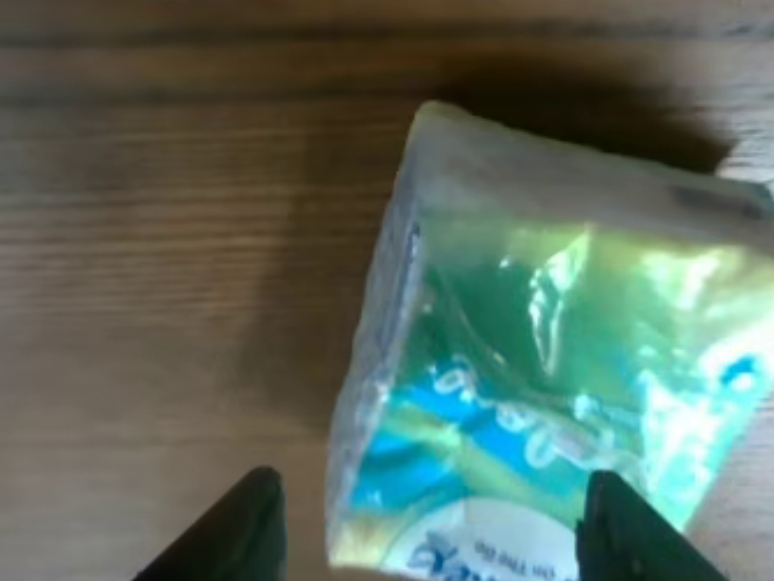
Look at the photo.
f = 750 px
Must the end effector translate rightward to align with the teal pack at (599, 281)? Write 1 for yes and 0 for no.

1

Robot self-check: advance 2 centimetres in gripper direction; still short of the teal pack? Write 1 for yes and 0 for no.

0

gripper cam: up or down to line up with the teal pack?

up

